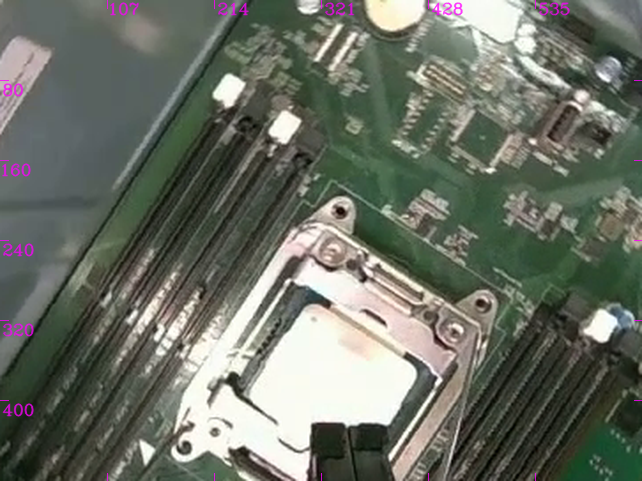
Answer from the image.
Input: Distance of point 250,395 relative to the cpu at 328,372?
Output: approx. 1.0 inches
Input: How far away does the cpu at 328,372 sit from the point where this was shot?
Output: approx. 8.9 inches
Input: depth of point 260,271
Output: approx. 9.1 inches
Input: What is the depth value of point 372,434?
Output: approx. 5.8 inches
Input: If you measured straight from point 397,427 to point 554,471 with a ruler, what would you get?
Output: approx. 2.1 inches
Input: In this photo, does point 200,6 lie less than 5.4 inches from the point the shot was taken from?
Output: no
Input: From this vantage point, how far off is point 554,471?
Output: approx. 9.2 inches
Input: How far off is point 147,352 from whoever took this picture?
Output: approx. 9.1 inches
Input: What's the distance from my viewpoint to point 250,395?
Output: approx. 9.0 inches
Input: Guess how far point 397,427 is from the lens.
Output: approx. 9.1 inches
